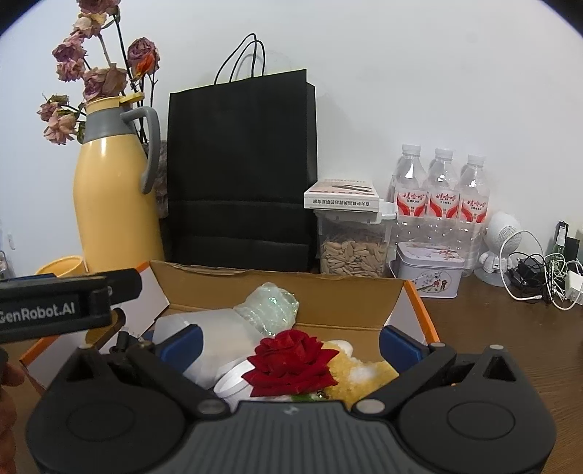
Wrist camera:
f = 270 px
[request] Which image half, left or right, should the arm drop a lid in so it shares a side with the white screw lid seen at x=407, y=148?
[reply] right
[request] From the camera's view, which side of the red flower seen at x=290, y=362 should you push, right or left, to slide it toward the white screw lid?
[reply] left
[request] Trimming the image from the top edge downward, which of the white screw lid or the red flower seen at x=290, y=362 stays visible longer?
[reply] the red flower
[request] If you set aside whichever of the red flower seen at x=290, y=362 and the white screw lid is farther from the camera, is the red flower seen at x=290, y=362 what remains?
[reply] yes
